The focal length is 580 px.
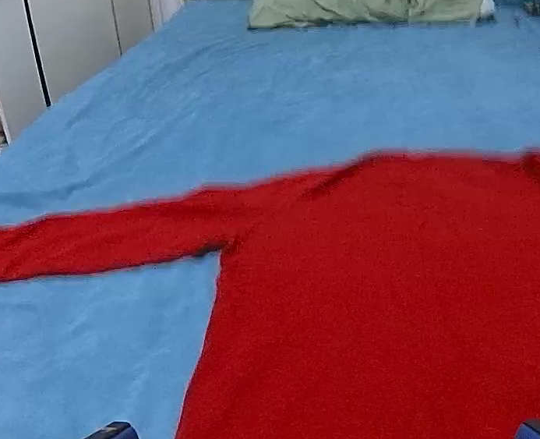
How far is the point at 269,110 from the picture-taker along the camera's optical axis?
0.95 m

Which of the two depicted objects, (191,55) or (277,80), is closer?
(277,80)

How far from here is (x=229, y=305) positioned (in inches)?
16.68

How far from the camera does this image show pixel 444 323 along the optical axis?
0.39 metres

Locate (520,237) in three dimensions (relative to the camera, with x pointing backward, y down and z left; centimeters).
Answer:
(-48.4, 1.2, -22.4)

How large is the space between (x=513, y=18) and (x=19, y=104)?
129.5 centimetres

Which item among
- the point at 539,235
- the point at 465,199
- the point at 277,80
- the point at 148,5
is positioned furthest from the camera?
the point at 148,5

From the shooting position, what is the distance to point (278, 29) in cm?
149.7

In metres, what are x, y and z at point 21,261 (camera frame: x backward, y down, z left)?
(-0.569, 0.038, 0.263)

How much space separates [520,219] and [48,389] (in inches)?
17.42

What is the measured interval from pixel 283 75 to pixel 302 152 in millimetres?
388

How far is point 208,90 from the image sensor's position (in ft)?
3.59

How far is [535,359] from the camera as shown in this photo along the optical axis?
1.134ft

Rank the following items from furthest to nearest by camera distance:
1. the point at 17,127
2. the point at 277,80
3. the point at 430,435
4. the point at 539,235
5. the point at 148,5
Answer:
the point at 148,5, the point at 17,127, the point at 277,80, the point at 539,235, the point at 430,435

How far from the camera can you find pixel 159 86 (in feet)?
3.76

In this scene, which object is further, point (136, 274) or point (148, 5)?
point (148, 5)

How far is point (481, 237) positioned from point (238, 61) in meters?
0.89

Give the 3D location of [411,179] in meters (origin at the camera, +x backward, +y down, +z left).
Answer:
(-0.632, -0.046, -0.156)

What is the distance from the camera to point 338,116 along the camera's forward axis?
89.7 cm

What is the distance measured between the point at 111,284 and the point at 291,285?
0.574ft

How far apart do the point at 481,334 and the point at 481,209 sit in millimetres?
197

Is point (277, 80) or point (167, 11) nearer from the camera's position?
point (277, 80)

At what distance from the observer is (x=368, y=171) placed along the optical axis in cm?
67.2
